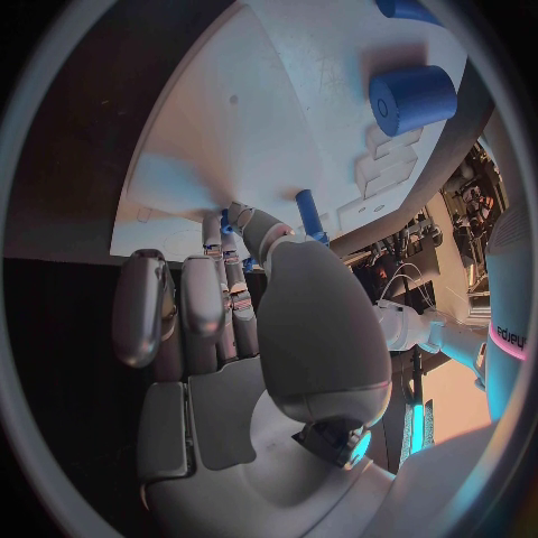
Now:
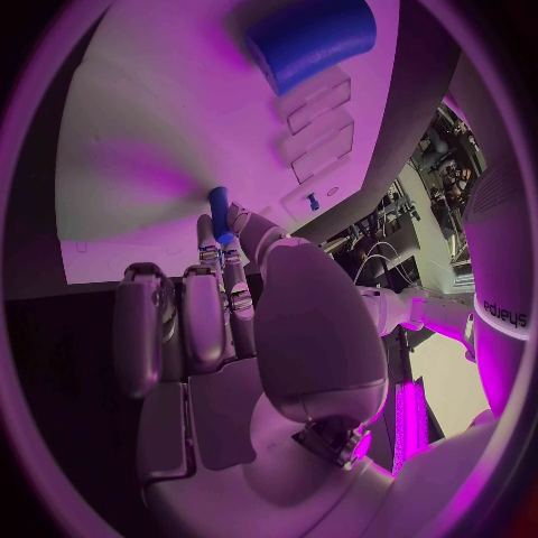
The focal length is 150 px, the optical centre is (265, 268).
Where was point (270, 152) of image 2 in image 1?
[348, 168]
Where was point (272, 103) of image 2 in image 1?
[365, 130]
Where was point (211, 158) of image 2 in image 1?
[306, 160]
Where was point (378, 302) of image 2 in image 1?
[400, 318]
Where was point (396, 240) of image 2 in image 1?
[417, 262]
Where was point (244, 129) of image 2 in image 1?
[340, 144]
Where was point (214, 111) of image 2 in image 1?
[326, 122]
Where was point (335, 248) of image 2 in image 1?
[356, 261]
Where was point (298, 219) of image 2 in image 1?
[343, 228]
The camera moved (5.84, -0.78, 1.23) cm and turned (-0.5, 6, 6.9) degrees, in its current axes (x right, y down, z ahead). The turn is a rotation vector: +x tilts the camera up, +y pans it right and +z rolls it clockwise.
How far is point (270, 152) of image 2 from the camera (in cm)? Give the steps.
Same point in image 1: (348, 168)
Lens distortion: too large to triangulate
Depth by eye ≈ 12.7 cm
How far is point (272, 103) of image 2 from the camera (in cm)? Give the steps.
Same point in image 1: (365, 130)
Lens distortion: too large to triangulate
Depth by eye ≈ 8.5 cm
